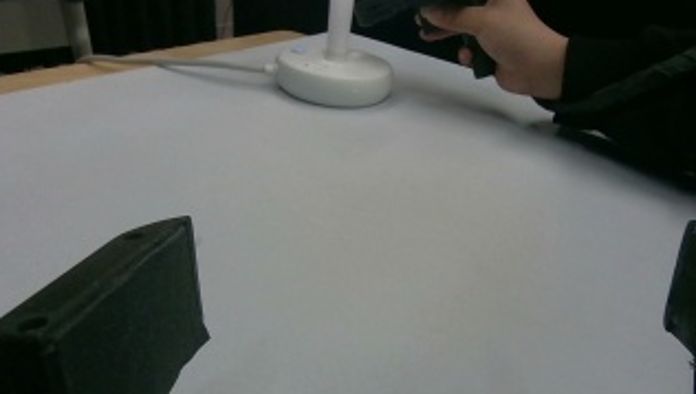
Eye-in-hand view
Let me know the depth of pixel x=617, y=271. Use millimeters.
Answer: 275
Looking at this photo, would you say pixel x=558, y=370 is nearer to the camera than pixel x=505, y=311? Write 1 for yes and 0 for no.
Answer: 1
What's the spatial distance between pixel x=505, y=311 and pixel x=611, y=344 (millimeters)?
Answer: 53
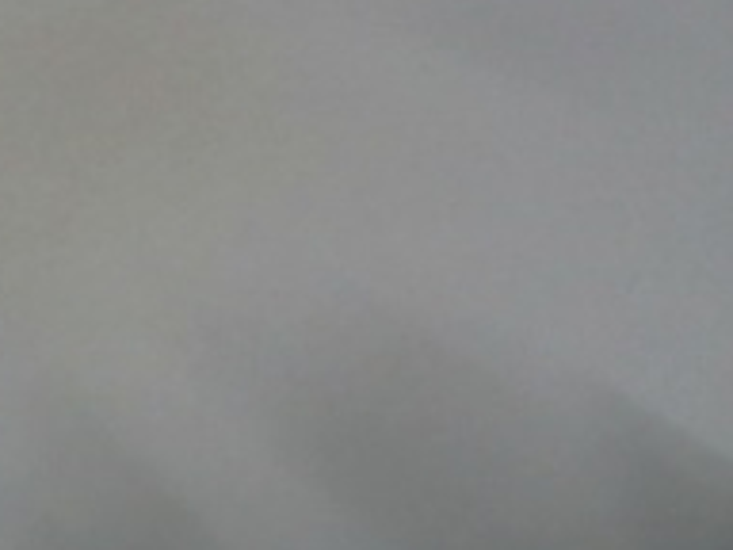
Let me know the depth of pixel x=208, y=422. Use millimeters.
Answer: 150
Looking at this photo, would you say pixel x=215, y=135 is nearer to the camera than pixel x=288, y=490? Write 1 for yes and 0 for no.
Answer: 0
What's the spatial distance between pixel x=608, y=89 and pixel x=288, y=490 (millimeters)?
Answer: 129
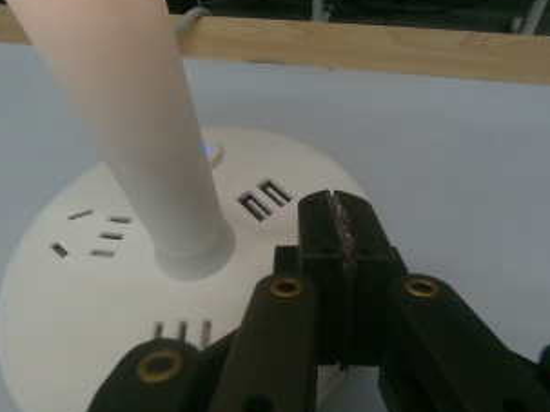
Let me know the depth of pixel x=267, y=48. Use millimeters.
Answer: 299
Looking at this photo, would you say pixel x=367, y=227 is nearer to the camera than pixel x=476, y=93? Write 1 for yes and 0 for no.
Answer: 1
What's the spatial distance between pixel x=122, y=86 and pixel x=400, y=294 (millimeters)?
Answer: 61
